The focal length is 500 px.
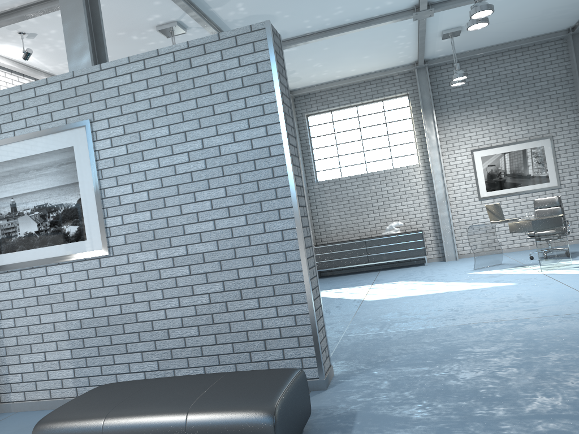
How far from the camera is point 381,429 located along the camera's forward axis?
256cm

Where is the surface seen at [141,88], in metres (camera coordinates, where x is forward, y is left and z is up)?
(3.62, 1.07, 0.93)

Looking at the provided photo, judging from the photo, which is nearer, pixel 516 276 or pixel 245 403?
pixel 245 403

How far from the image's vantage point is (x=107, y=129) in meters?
3.69

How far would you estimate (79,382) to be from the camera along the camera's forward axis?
3.77 metres

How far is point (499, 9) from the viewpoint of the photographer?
7864 mm

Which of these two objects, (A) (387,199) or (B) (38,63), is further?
(A) (387,199)

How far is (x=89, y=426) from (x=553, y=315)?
12.5 feet

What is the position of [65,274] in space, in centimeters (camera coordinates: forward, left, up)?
(379, 169, -44)

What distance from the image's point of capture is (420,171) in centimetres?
1021

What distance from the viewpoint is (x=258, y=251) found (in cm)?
342

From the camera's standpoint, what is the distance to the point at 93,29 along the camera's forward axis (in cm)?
398

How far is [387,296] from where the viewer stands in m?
6.71

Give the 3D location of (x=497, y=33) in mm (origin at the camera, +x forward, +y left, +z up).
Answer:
(8987, -3735, 3289)

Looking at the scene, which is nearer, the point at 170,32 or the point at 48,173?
the point at 48,173

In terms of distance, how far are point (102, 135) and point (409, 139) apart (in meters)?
7.85

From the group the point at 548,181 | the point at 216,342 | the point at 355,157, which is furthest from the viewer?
the point at 355,157

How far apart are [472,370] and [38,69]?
23.4 ft

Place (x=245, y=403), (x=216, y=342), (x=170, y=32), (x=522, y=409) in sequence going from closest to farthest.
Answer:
(x=245, y=403) < (x=522, y=409) < (x=216, y=342) < (x=170, y=32)

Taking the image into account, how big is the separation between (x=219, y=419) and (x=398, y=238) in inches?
315

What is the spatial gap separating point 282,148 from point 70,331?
2.13 meters

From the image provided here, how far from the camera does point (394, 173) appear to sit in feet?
33.9

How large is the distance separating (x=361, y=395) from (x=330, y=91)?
8.44 meters
